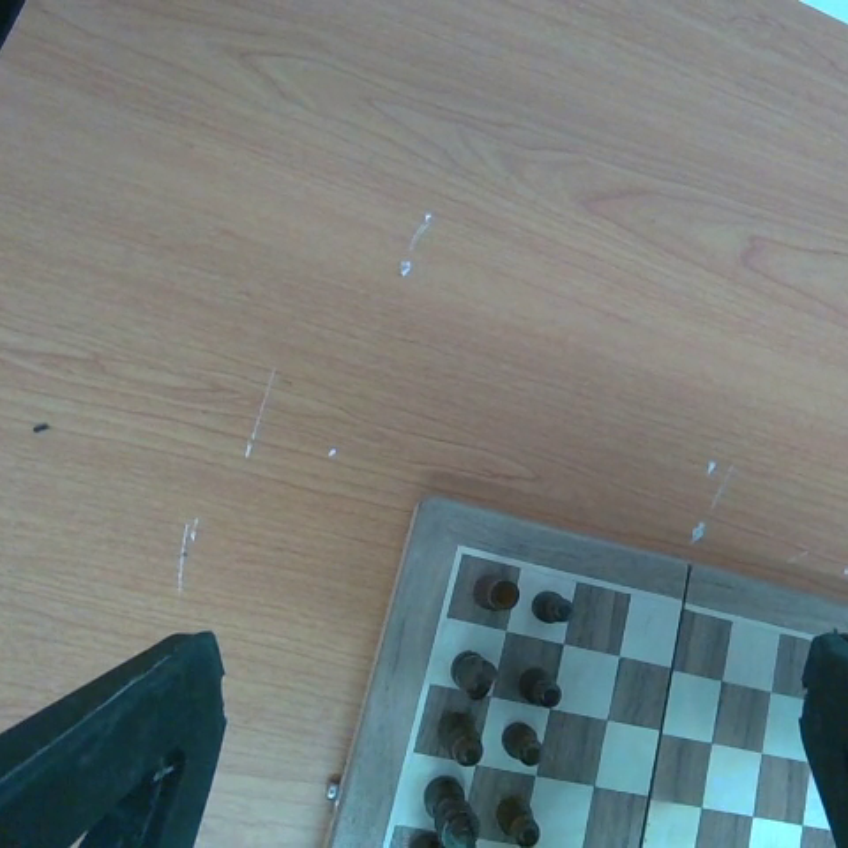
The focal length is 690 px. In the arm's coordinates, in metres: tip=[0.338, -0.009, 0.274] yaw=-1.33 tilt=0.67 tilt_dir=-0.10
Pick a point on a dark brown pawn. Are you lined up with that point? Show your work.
Dark brown pawn: pixel (474, 675)
Where the gripper would land, going straight down: (376, 595)
Gap right in the image: about 0.038 m
Gap up in the image: about -0.032 m
Image right, in the arm's axes = (cos(yaw), sin(yaw)) = (cos(-1.33), sin(-1.33)) = (0.238, -0.971)
Image up, in the arm's axes = (-sin(yaw), cos(yaw)) = (0.971, 0.238)
Move = gap right * image right + gap up * image up = 0.038 * (0.238, -0.971) + (-0.032) * (0.971, 0.238) = (-0.022, -0.045) m
Target = tip + move = (0.338, -0.009) + (-0.022, -0.045) = (0.316, -0.054) m
Distance to move = sqrt((-0.022)^2 + (-0.045)^2) = 0.050 m
Lined up (within 0.02 m)? 0.050 >= 0.02, so no
